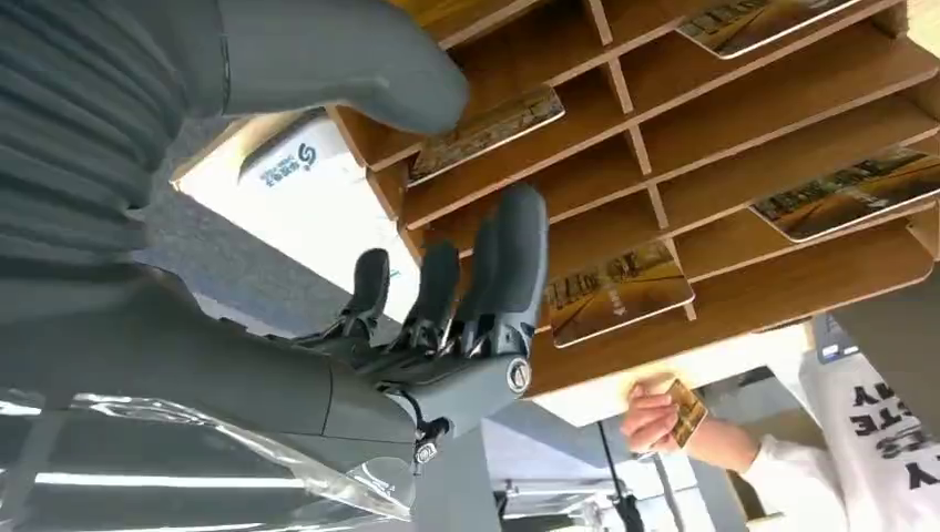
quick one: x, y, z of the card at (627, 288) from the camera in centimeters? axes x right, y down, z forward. [5.8, 0.7, 17.8]
